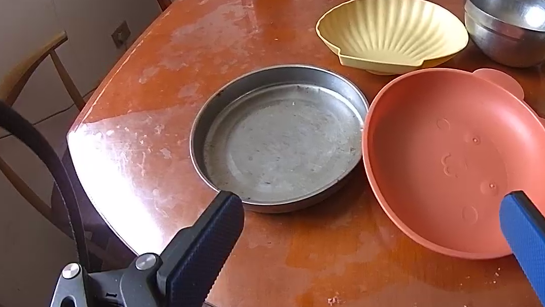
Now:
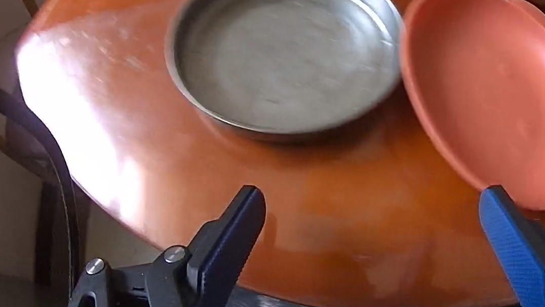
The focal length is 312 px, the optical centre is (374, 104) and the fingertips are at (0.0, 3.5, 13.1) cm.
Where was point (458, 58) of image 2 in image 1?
[422, 133]
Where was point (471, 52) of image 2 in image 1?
[435, 127]
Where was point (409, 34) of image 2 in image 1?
[370, 122]
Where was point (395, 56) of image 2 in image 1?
[363, 141]
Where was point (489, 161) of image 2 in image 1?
[449, 223]
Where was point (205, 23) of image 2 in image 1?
[219, 124]
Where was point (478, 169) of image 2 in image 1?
[435, 229]
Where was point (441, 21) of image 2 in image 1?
[406, 103]
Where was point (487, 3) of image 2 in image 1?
[450, 80]
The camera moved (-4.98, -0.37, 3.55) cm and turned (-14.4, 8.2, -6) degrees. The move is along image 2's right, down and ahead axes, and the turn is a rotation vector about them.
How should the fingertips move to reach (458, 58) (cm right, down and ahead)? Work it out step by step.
Match in image 1: (422, 133)
Lens distortion: small
Corrected for the turn = (422, 133) rotated by (14.4, -8.2, 6) degrees = (378, 57)
Parallax in x = 378 - 458 = -80 px
Pixels from centre = 378 - 374 = 4 px
Depth = (focal length * move right - pixels from centre * move ahead) / parallax = (312 * (-4.98) - 4 * 3.55) / (-80) = (-1553.76 - 14.2) / (-80) = -1567.96 / (-80) = 19.6 cm
Right of the camera ≈ 5.5 cm
Down from the camera ≈ -3.0 cm
Offset = (right, down, depth) - fingertips = (5.5, -3.0, 19.6) - (0.0, 3.5, 13.1) = (5.5, -6.5, 6.5) cm
Would closing now pinch that exact spot? no
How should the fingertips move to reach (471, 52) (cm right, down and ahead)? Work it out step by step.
Match in image 1: (435, 127)
Lens distortion: small
Corrected for the turn = (435, 127) rotated by (14.4, -8.2, 6) degrees = (391, 52)
Parallax in x = 391 - 471 = -80 px
Pixels from centre = 391 - 374 = 17 px
Depth = (focal length * move right - pixels from centre * move ahead) / parallax = (312 * (-4.98) - 17 * 3.55) / (-80) = (-1553.76 - 60.35) / (-80) = -1614.11 / (-80) = 20.2 cm
Right of the camera ≈ 6.5 cm
Down from the camera ≈ -3.5 cm
Offset = (right, down, depth) - fingertips = (6.5, -3.5, 20.2) - (0.0, 3.5, 13.1) = (6.5, -7.0, 7.1) cm
Would closing now pinch that exact spot? no
